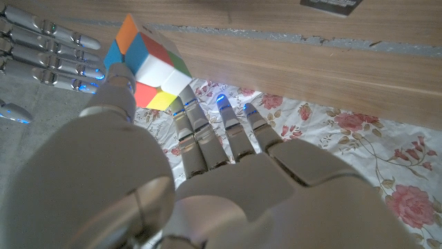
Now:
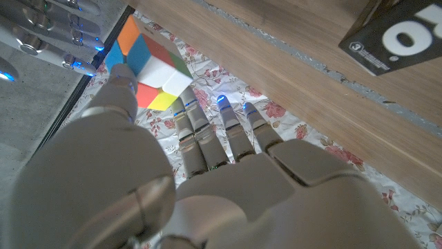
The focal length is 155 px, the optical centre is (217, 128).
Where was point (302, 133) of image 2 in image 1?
[306, 112]
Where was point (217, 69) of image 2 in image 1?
[206, 84]
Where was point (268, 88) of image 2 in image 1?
[258, 82]
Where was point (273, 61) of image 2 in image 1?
[252, 54]
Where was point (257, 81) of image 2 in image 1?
[246, 79]
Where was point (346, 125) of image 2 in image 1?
[345, 86]
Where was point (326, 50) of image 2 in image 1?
[295, 19]
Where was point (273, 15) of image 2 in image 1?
[236, 9]
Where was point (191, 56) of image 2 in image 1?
hidden
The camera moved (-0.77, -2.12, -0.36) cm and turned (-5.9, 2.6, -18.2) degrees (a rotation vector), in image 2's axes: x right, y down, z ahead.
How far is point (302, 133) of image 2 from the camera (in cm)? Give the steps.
Match in image 1: (306, 112)
Lens distortion: small
With the camera's turn undone = (306, 112) rotated by (5.9, -2.6, 18.2) degrees = (301, 124)
Disparity in y = 124 - 133 = -9 px, too small to triangulate
Depth: about 45.9 cm
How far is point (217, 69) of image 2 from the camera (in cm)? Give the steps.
Match in image 1: (206, 84)
Lens distortion: small, but non-square pixels can throw off triangulation
Depth: about 55.1 cm
